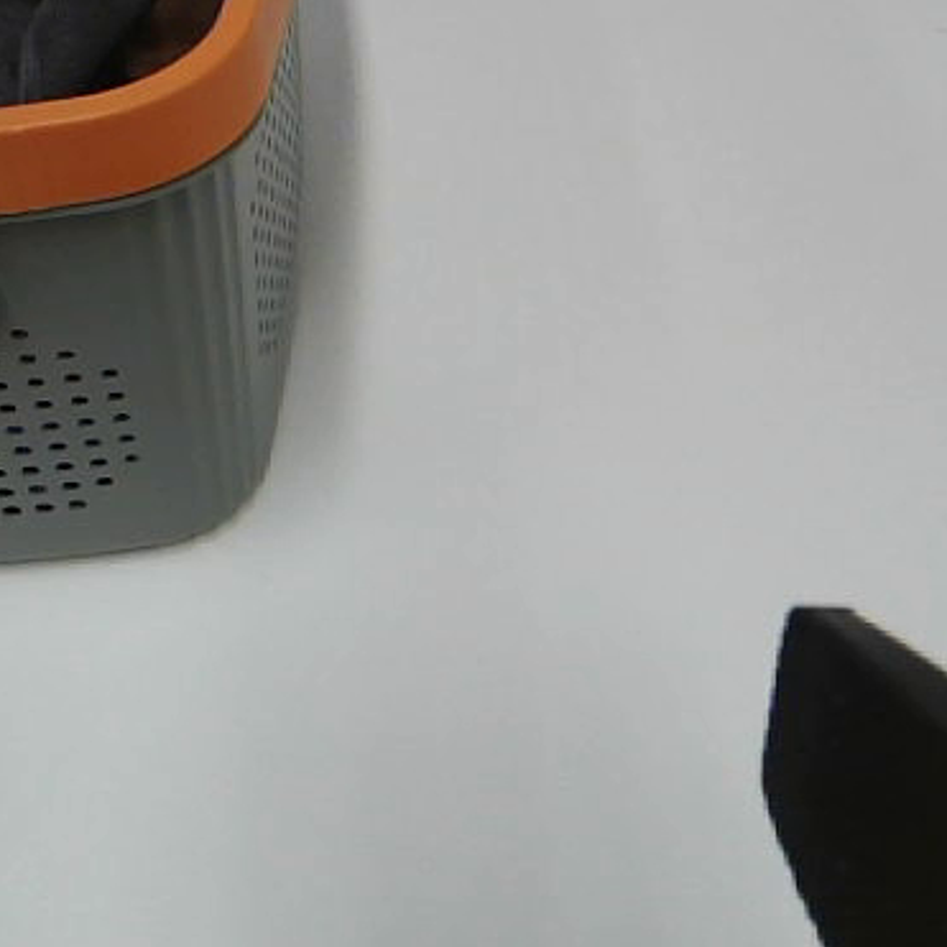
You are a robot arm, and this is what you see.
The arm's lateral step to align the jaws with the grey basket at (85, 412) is 7.4 cm to the left.
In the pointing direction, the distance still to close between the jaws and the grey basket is 23.9 cm.
